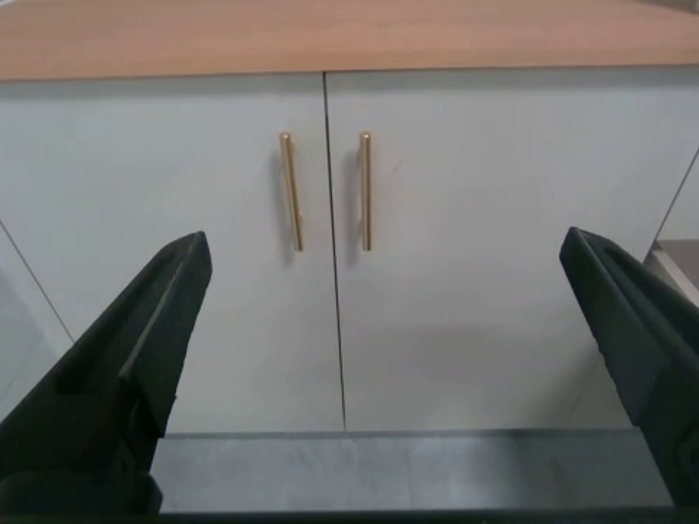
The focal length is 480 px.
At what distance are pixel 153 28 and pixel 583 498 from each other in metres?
1.015

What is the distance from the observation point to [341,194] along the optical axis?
53.8cm

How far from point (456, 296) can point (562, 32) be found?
335 mm

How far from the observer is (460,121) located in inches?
18.99

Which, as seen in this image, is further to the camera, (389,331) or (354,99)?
(389,331)

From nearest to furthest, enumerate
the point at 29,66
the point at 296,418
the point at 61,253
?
1. the point at 29,66
2. the point at 61,253
3. the point at 296,418

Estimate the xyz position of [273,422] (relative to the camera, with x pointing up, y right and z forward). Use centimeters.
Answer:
(-29.1, -13.8, 85.4)

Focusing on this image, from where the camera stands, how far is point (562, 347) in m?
0.724

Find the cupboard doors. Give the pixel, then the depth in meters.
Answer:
(474, 262), 0.609 meters

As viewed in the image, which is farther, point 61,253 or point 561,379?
point 561,379

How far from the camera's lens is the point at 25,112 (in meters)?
0.471

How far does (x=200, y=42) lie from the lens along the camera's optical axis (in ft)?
1.496

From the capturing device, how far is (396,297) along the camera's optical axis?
64.9 centimetres

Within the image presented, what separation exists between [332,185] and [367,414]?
0.474 m

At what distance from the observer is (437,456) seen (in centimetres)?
94.9

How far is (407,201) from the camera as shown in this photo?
54.7cm

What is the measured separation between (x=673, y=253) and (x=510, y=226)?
26.2cm

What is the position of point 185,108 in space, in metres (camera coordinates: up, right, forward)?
(0.151, -0.161, 0.469)
